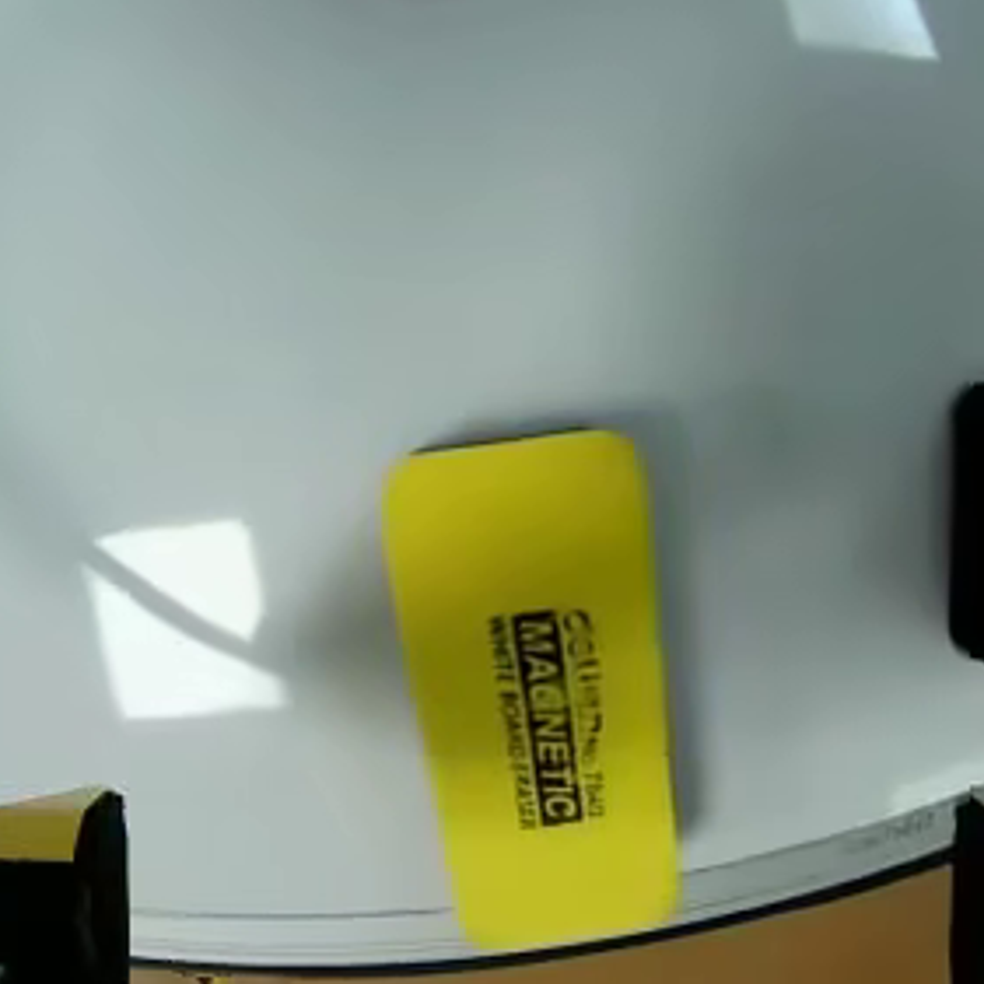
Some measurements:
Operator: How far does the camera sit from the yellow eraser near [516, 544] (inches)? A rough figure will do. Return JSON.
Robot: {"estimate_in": 5}
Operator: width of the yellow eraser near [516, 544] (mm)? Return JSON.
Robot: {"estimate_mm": 47}
